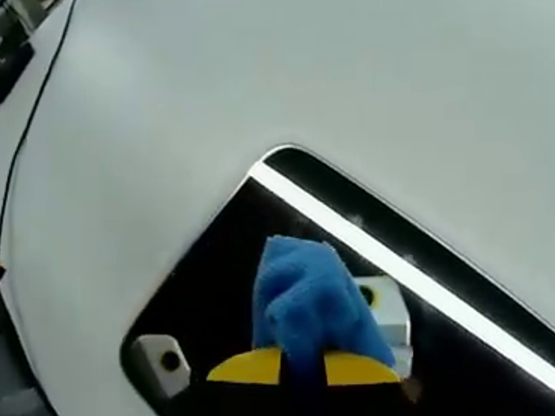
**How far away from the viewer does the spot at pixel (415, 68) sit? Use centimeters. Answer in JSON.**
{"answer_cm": 16.0}

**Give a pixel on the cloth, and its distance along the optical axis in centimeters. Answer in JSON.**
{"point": [303, 299], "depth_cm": 10.2}

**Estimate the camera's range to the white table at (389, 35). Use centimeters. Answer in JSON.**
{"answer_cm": 17.1}

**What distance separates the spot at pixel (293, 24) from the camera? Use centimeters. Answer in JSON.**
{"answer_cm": 19.2}

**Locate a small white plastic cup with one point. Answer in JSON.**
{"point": null}

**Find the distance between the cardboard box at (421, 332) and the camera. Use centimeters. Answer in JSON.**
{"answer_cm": null}

